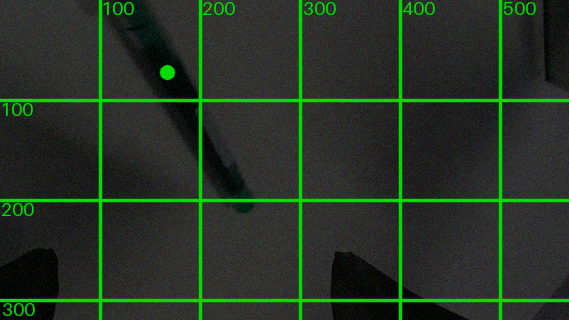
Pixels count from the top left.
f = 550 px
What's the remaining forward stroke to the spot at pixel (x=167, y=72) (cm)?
4.8
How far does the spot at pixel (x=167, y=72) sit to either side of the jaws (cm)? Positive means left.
+0.8
